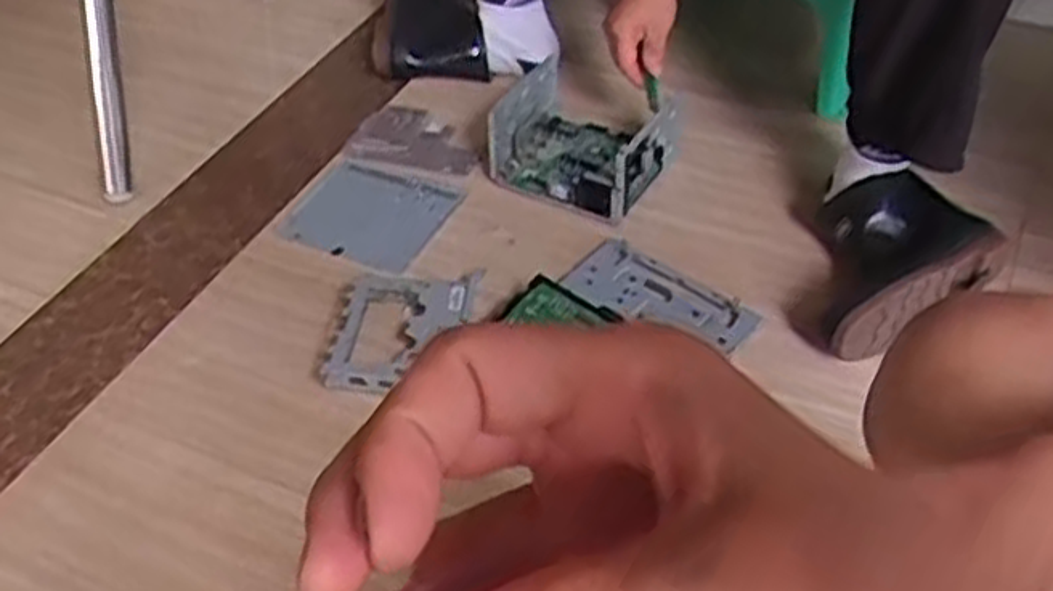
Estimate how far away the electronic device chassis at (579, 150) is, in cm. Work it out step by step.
Endpoints: (494, 104), (668, 161)
True size ~ 20.3 cm
Apparent size = sqrt((668 - 494)**2 + (161 - 104)**2) = 183 px
Focal length ~ 1030 px
Distance = focal length * true size / apparent size = 1030 * 20.3 / 183 = 114.3 cm
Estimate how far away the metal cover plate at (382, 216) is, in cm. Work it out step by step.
Endpoints: (280, 230), (462, 196)
True size ~ 20.9 cm
Apparent size = sqrt((462 - 280)**2 + (230 - 196)**2) = 185 px
Distance = focal length * true size / apparent size = 1030 * 20.9 / 185 = 116.4 cm
